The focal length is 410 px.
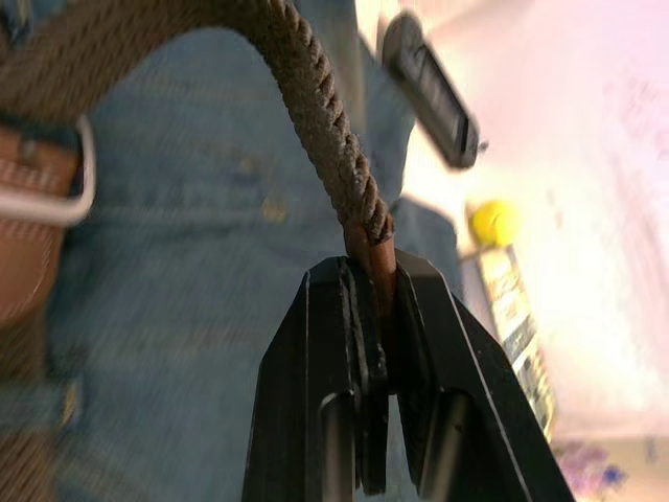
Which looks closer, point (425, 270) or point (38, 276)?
point (425, 270)

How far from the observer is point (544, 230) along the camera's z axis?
590 mm

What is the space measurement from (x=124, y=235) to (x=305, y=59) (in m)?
0.151

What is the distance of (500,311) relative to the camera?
50.0 cm

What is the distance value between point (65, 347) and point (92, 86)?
4.17 inches

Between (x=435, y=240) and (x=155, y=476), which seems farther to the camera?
(x=435, y=240)

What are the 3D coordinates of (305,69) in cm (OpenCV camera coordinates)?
(-0.6, -3.3, 7.8)

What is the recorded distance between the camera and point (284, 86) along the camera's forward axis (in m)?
0.084

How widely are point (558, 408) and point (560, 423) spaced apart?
20 mm

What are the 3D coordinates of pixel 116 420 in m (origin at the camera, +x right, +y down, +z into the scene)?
(-0.093, 0.075, 0.173)

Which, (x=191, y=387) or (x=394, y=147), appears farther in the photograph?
(x=394, y=147)

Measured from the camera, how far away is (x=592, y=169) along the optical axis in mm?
554

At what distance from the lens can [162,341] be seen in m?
0.197

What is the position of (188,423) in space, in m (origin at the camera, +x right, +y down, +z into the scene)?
(-0.071, 0.087, 0.198)

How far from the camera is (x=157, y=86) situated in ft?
0.726

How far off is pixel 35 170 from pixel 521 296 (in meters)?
0.588

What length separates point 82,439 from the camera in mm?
160

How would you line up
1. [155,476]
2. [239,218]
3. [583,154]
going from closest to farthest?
[155,476]
[239,218]
[583,154]

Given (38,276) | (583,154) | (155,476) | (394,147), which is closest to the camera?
(38,276)

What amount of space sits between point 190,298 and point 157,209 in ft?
0.159

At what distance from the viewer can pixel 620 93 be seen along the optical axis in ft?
1.744

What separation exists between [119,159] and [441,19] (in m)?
0.607

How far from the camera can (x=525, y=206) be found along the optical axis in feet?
1.976
